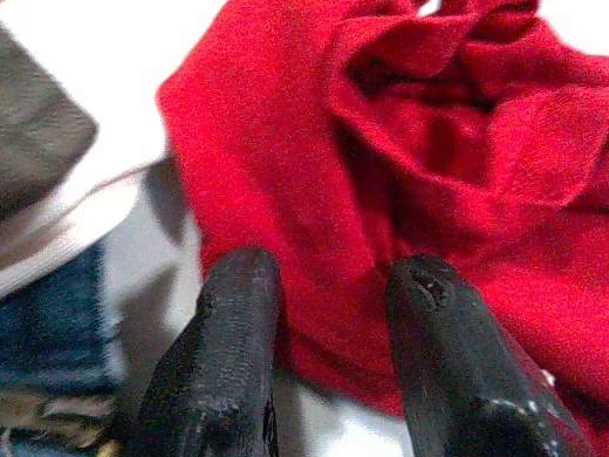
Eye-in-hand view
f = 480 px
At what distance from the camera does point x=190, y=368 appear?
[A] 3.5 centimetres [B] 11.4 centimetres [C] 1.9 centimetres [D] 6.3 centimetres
[D] 6.3 centimetres
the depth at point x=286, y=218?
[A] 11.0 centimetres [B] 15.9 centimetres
[A] 11.0 centimetres
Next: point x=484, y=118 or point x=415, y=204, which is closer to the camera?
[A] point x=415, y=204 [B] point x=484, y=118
[A] point x=415, y=204
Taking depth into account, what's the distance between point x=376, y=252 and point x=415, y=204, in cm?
1.3 centimetres
